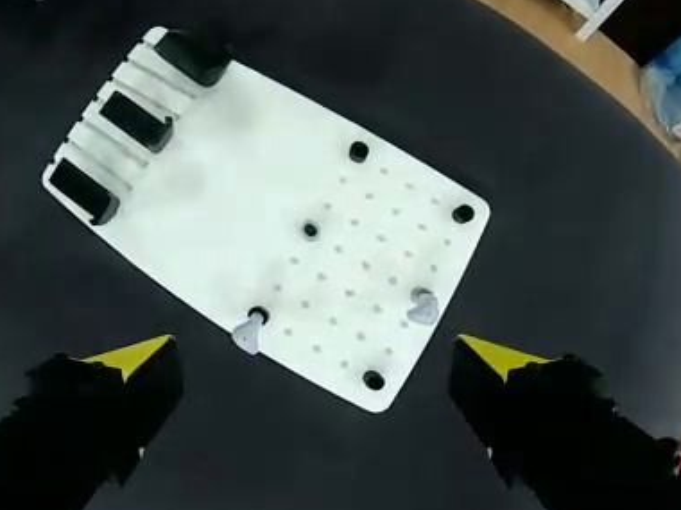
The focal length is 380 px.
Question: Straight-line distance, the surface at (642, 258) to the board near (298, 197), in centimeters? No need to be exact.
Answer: 30 cm

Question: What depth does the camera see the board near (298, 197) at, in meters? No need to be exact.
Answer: Estimated at 0.24 m.

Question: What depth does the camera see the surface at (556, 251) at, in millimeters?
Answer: Approximately 253 mm.

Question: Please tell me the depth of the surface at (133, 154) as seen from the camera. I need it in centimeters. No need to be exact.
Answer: Looks like 23 cm.

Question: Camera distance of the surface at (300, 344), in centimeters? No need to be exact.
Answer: Close to 23 cm.

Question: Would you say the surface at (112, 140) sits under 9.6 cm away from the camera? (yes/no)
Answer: no

